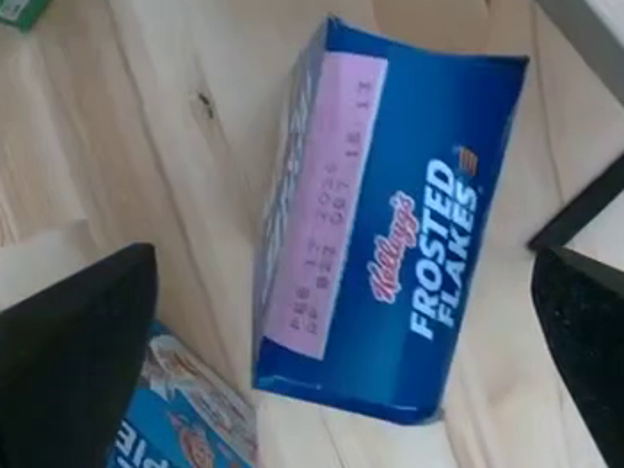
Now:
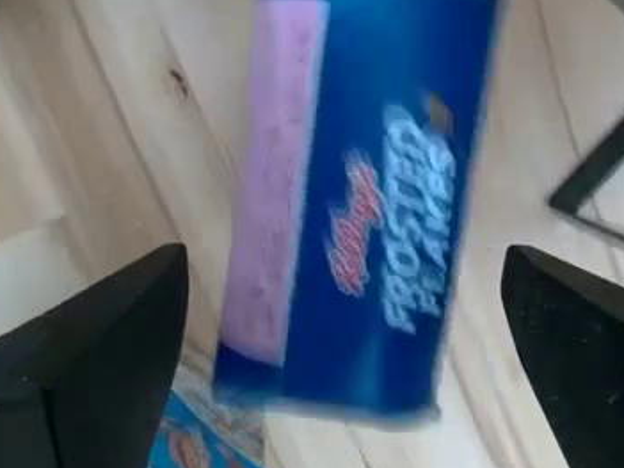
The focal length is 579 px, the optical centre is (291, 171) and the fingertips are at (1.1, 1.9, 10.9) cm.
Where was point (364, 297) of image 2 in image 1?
[394, 304]
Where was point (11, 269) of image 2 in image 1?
[27, 266]
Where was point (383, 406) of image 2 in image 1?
[396, 405]
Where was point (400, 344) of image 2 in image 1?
[419, 348]
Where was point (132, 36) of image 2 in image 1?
[167, 59]
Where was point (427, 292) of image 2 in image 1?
[444, 305]
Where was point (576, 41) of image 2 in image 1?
[569, 102]
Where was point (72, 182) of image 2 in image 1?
[95, 189]
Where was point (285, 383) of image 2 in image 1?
[320, 376]
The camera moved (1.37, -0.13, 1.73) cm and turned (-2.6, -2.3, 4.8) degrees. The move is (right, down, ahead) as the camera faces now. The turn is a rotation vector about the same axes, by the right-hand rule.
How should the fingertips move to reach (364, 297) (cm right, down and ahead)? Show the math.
Same point in image 1: (394, 304)
Lens distortion: small
Without the rotation = (394, 304) rotated by (2.6, 2.3, -4.8) degrees = (427, 268)
Parallax in x = 427 − 364 = 63 px
Pixels from centre = 427 − 291 = 136 px
Depth = (focal length × move right − pixels from centre × move ahead) / parallax = (579 × 1.37 − 136 × 1.73) / 63 = (793.23 − 235.28) / 63 = 557.95 / 63 = 8.9 cm
Right of the camera = (x − centre x) × depth / focal length = (364 − 291) × 8.9 / 579 = 1.1 cm
Down from the camera = (y − centre y) × depth / focal length = (297 − 171) × 8.9 / 579 = 1.9 cm
From the fingertips = (right, down, depth) − fingertips = (1.1, 1.9, 8.9) − (1.1, 1.9, 10.9) = (0.0, 0.0, -2.0) cm
Between the fingers? yes
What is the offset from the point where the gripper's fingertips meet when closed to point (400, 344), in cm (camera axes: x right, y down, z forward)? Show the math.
Same point in image 1: (419, 348)
Lens distortion: small
Without the rotation = (419, 348) rotated by (2.6, 2.3, -4.8) degrees = (455, 309)
Parallax in x = 455 − 400 = 55 px
Pixels from centre = 455 − 291 = 164 px
Depth = (focal length × move right − pixels from centre × move ahead) / parallax = (579 × 1.37 − 164 × 1.73) / 55 = (793.23 − 283.72) / 55 = 509.51 / 55 = 9.3 cm
Right of the camera = (x − centre x) × depth / focal length = (400 − 291) × 9.3 / 579 = 1.8 cm
Down from the camera = (y − centre y) × depth / focal length = (344 − 171) × 9.3 / 579 = 2.8 cm
From the fingertips = (right, down, depth) − fingertips = (1.8, 2.8, 9.3) − (1.1, 1.9, 10.9) = (0.7, 0.9, -1.6) cm
Between the fingers? yes
